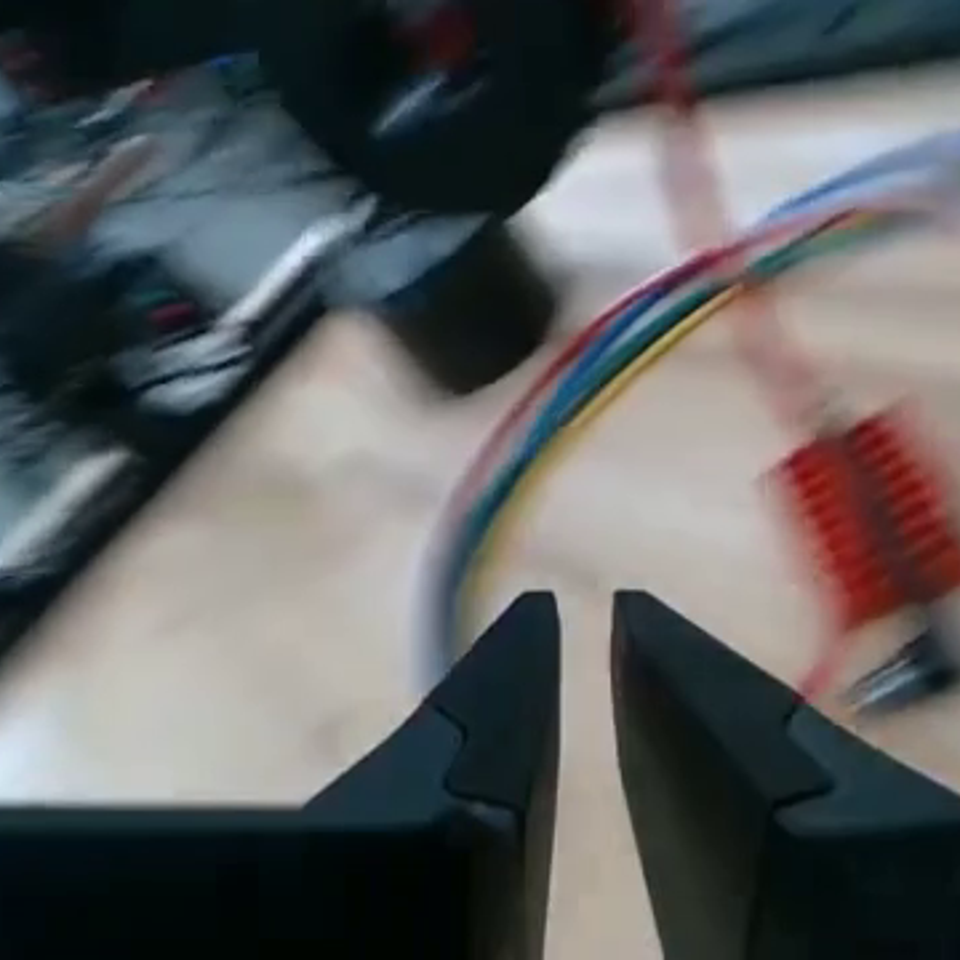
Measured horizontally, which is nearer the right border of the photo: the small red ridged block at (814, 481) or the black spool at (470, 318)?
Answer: The small red ridged block.
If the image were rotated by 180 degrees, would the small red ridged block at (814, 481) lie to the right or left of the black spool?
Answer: Left.
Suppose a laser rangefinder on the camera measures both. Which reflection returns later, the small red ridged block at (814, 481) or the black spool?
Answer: The black spool.
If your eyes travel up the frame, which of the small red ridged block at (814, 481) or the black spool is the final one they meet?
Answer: The black spool.
